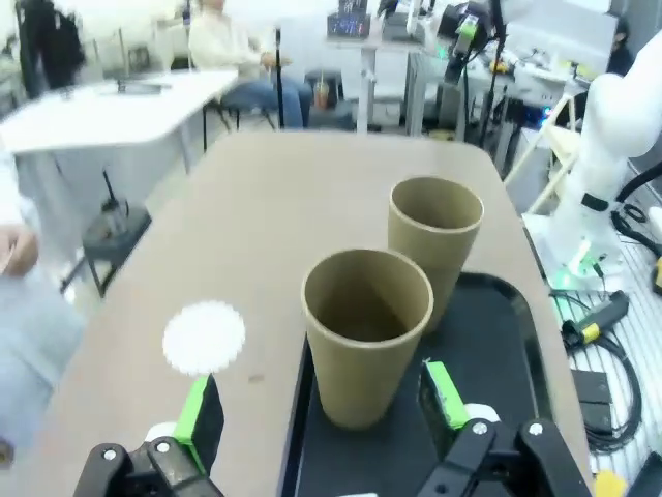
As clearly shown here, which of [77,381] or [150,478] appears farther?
[77,381]

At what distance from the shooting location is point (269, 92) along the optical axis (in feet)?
6.95

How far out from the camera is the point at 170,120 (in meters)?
0.93

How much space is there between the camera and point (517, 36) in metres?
1.80

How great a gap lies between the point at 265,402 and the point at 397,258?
0.657 feet

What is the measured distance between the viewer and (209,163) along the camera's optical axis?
0.71 metres

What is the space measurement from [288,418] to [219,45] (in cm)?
228.5

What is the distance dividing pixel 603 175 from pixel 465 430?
0.68 m

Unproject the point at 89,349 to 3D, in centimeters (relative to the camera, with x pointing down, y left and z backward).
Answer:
(11.6, 28.9, -38.7)

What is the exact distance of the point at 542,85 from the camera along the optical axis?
188.4 cm

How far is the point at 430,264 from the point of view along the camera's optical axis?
319 mm

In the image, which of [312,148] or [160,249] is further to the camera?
[312,148]

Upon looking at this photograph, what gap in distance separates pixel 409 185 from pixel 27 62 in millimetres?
3279

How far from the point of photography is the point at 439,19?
21.91 inches

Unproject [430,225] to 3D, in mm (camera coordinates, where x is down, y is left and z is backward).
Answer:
(-31, -110, -380)

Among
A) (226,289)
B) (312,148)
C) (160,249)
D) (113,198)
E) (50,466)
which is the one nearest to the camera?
(50,466)

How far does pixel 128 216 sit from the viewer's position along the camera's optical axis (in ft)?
4.53

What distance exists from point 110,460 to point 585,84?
236.8 centimetres

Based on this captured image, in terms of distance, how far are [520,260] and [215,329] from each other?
1.407 feet

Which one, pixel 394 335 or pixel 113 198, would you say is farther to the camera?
pixel 113 198

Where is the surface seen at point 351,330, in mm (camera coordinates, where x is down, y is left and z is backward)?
(68, -23, -330)

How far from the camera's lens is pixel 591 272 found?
2.086 ft

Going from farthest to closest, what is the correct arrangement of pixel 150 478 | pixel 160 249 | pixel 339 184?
pixel 339 184 > pixel 160 249 > pixel 150 478
